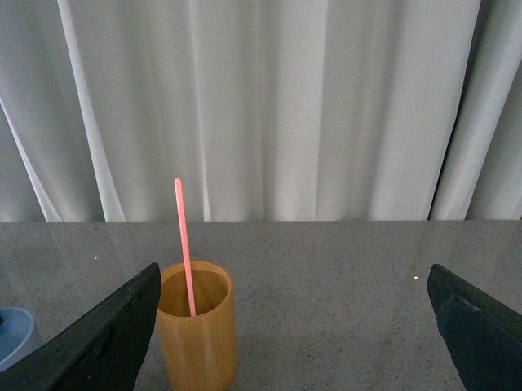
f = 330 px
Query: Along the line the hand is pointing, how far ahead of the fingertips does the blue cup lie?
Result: 14.3 centimeters
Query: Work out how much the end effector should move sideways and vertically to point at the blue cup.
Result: 26.7 centimeters left, 22.0 centimeters down
